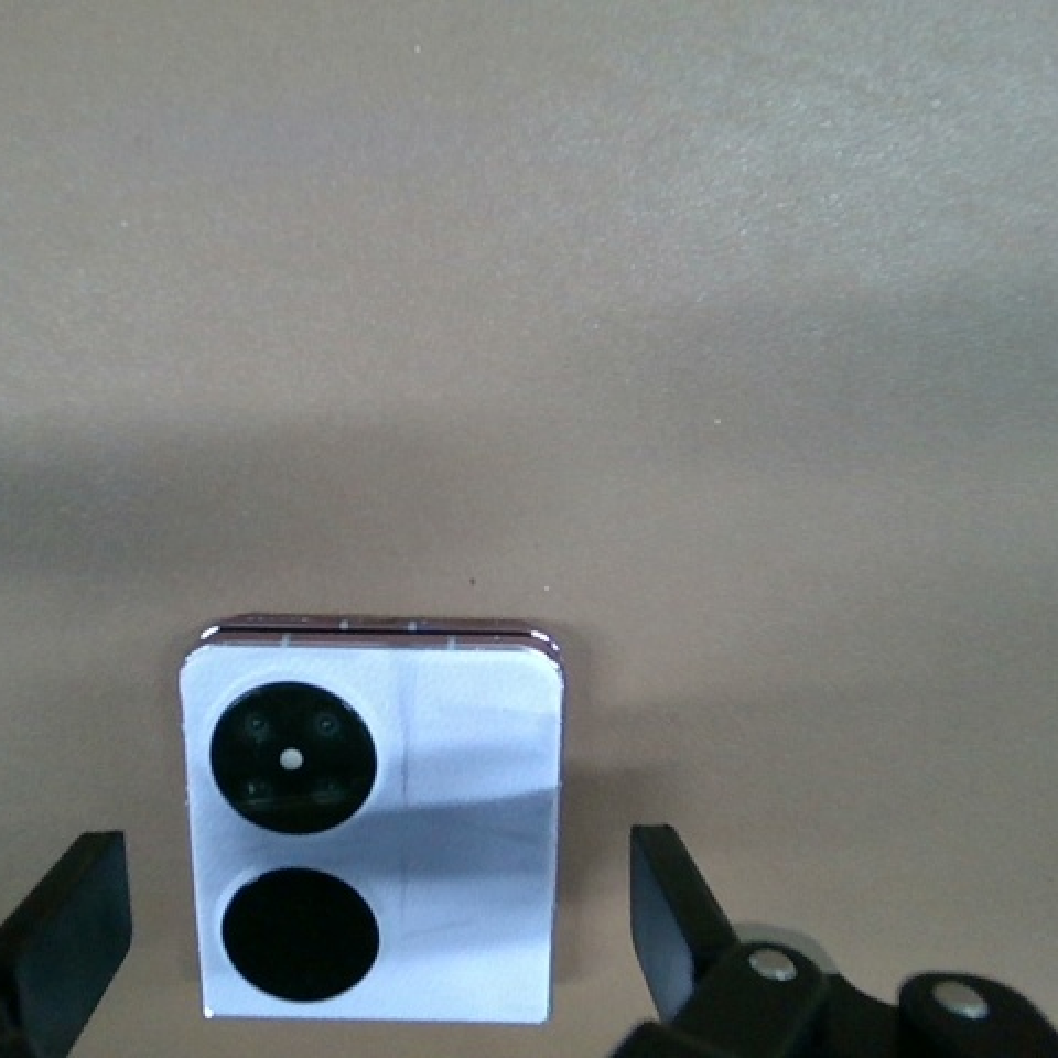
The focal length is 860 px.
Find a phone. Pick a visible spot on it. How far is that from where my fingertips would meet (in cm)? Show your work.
Where the fingertips would meet: at (381, 843), depth ≈ 16.4 cm
Phone: at (375, 770), depth ≈ 16.0 cm
Ahead = object depth - fingertip depth = 16.0 - 16.4 = -0.4 cm
Right of the fingertips ≈ -0.1 cm
Down from the fingertips ≈ -1.5 cm
Total distance = √(ahead² + right² + down²) = √((-0.4)² + (-0.1)² + (-1.5)²) = 1.6 cm
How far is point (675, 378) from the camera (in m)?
0.158
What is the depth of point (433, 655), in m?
0.157
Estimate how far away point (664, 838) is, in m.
0.141
